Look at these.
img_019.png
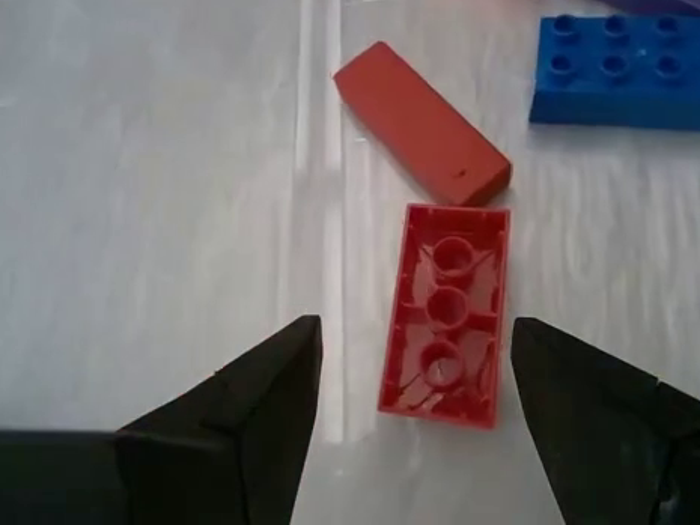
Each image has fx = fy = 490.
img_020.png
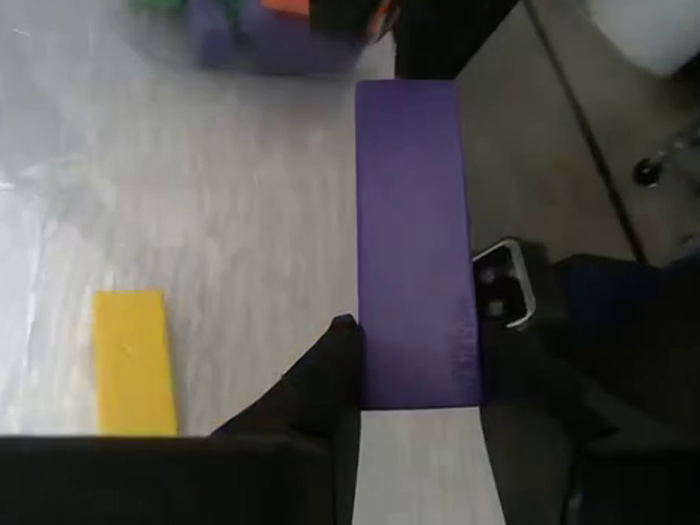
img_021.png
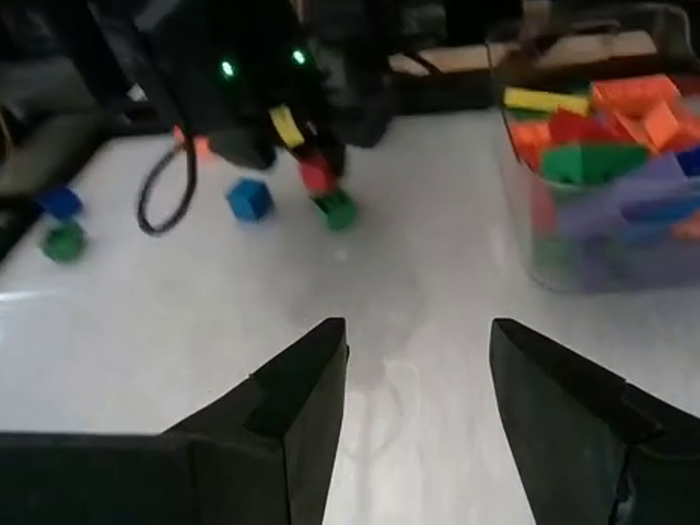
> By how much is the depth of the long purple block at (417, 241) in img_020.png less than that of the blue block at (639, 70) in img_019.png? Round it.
5 centimetres
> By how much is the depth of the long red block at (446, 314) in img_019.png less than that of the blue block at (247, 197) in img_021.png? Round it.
31 centimetres
